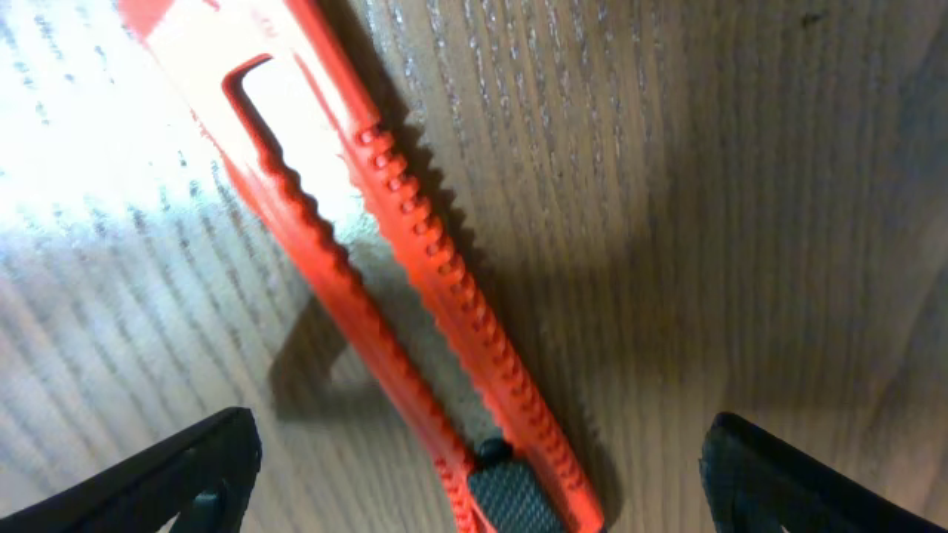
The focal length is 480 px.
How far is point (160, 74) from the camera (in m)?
0.07
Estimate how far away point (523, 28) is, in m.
0.07
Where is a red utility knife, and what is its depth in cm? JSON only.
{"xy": [212, 37], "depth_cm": 6.5}
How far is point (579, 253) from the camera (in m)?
0.09
